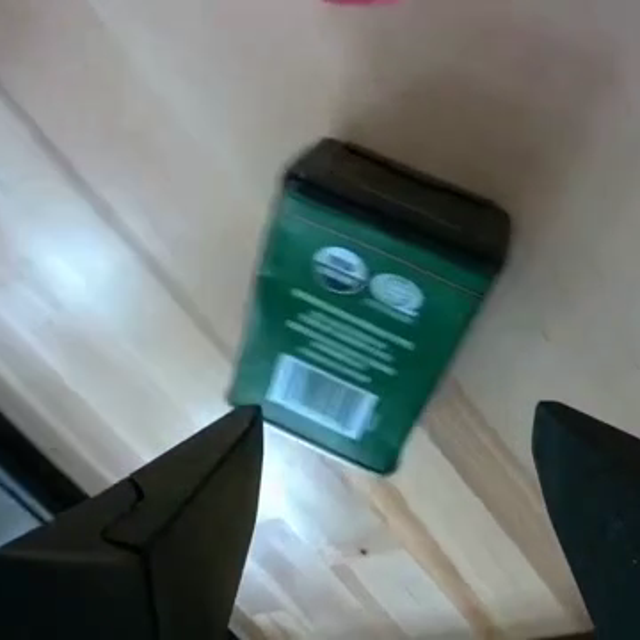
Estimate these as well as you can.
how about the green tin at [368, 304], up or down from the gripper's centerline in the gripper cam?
up
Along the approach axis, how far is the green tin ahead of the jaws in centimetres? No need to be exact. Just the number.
4
